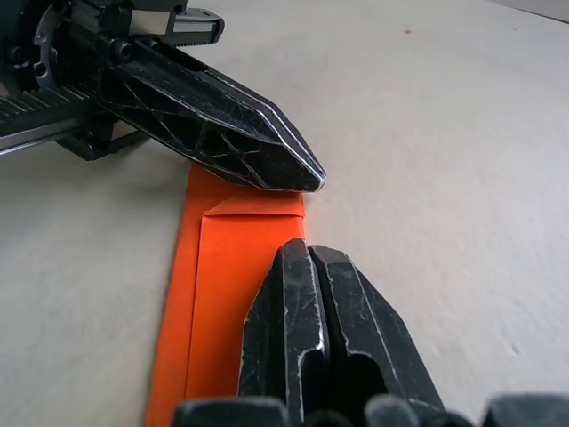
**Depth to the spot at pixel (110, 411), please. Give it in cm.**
7.4 cm.

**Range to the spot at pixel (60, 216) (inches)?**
4.3 in.

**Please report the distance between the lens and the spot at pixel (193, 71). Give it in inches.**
3.8 in.

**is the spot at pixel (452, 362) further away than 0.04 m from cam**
Yes.

